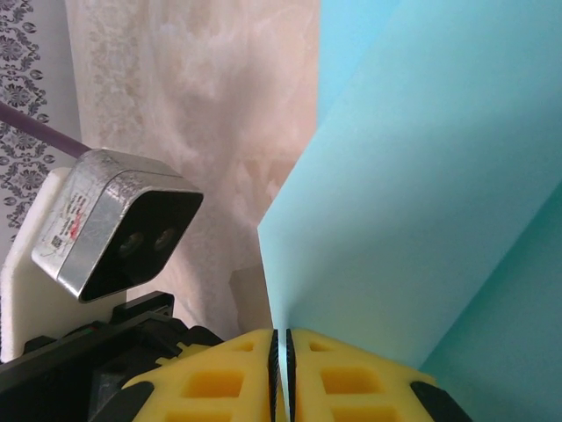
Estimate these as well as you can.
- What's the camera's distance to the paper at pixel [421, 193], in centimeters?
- Maybe 6.8 centimeters.
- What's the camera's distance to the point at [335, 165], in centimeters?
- Maybe 8.0 centimeters.
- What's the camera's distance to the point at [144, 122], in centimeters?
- Maybe 23.7 centimeters.
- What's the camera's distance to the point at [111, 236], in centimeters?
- Maybe 9.6 centimeters.
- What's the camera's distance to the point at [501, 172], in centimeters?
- Maybe 5.9 centimeters.
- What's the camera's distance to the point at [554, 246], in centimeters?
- Maybe 5.8 centimeters.
